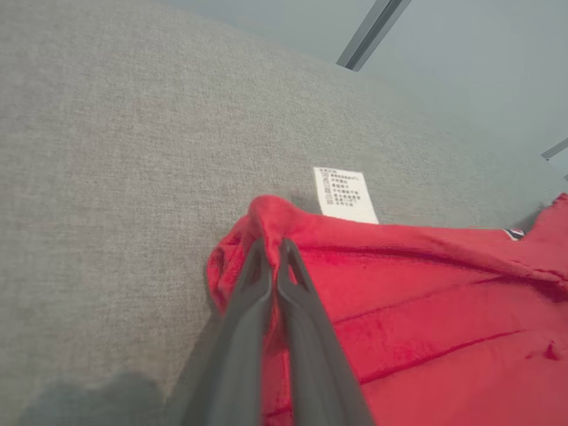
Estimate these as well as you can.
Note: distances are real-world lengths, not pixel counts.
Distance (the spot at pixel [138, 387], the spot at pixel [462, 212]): 252 mm
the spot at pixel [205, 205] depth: 130 mm
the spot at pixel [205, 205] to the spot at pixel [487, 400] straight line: 170 mm
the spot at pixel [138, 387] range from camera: 85 mm
